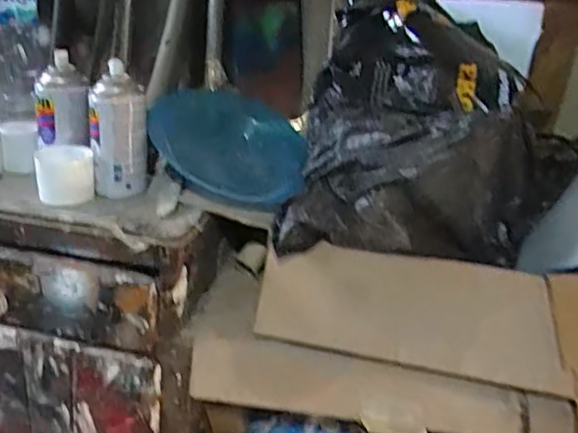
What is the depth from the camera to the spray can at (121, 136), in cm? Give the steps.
Edges: (115, 57), (120, 199)
Physical span parallel to the image plane ≈ 16.6 cm
Span in the image = sqrt((120 - 115)^2 + (199 - 57)^2) = 142 px
Focal length ≈ 580 px
Distance = focal length * physical span / span in the image = 580 * 16.6 / 142 = 67.8 cm
